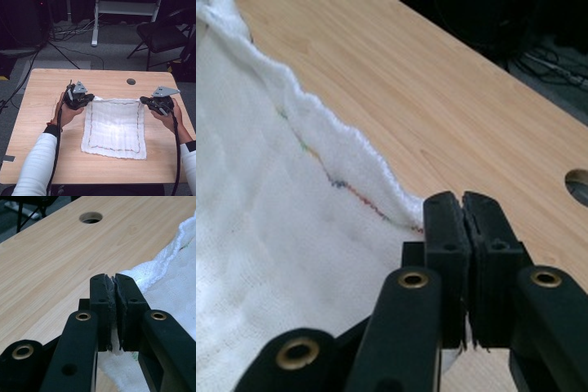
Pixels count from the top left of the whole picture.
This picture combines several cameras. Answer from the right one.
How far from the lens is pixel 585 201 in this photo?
0.976ft

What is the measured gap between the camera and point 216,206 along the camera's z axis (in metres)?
0.217

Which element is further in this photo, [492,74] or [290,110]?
[492,74]

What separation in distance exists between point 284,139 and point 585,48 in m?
2.104

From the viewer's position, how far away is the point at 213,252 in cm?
21.4

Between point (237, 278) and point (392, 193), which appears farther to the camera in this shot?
point (237, 278)

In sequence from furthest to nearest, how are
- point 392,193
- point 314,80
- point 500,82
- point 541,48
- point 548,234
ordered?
1. point 541,48
2. point 500,82
3. point 314,80
4. point 548,234
5. point 392,193

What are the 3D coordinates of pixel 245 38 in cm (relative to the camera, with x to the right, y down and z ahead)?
(-7.4, -8.0, 18.8)

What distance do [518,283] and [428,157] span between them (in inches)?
9.47

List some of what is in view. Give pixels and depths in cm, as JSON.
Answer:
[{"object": "cloth", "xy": [206, 245], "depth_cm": 21.6}]

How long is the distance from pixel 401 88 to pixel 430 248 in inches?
12.00

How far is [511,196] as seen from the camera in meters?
0.286

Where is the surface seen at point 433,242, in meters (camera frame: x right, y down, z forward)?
(0.009, 0.010, 0.079)

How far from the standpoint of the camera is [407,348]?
52mm

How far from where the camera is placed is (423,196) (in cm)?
27.4

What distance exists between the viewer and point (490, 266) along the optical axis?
2.89 inches

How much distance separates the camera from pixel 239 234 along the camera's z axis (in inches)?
8.23

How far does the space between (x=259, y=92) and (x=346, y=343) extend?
0.160m
